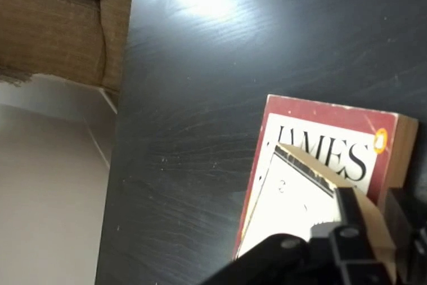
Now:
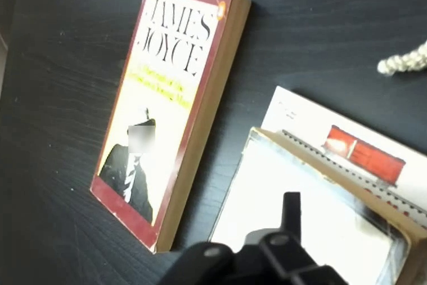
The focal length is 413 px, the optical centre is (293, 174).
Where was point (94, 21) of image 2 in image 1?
[199, 147]
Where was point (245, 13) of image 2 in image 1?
[411, 140]
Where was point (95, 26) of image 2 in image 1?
[201, 152]
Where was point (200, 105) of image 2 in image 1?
hidden
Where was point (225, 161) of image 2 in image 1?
out of view
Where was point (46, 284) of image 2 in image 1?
out of view
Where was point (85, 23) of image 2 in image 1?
[189, 150]
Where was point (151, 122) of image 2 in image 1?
hidden
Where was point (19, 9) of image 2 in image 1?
[118, 135]
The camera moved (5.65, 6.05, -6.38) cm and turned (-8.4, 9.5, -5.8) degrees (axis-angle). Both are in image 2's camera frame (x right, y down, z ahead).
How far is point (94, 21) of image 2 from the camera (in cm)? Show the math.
Match in image 1: (199, 147)
Lens distortion: small
Without the rotation = (199, 147) rotated by (8.4, -9.5, 5.8) degrees = (127, 68)
Disparity in y = 68 - 21 = 47 px
Pixels from centre = 68 - 174 = -106 px
Depth = (focal length × move down - pixels from centre × move ahead) / disparity = (413 × 6.05 - (-106) × (-6.38)) / 47 = (2498.65 - 676.28) / 47 = 1822.37 / 47 = 38.8 cm
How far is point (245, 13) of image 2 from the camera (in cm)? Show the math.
Match in image 1: (411, 140)
Lens distortion: small
Without the rotation = (411, 140) rotated by (8.4, -9.5, 5.8) degrees = (347, 89)
Disparity in x = 347 - 245 = 102 px
Pixels from centre = 347 - 293 = 54 px
Depth = (focal length × move right - pixels from centre × move ahead) / disparity = (413 × 5.65 - 54 × (-6.38)) / 102 = (2333.45 - (-344.52)) / 102 = 2677.97 / 102 = 26.3 cm
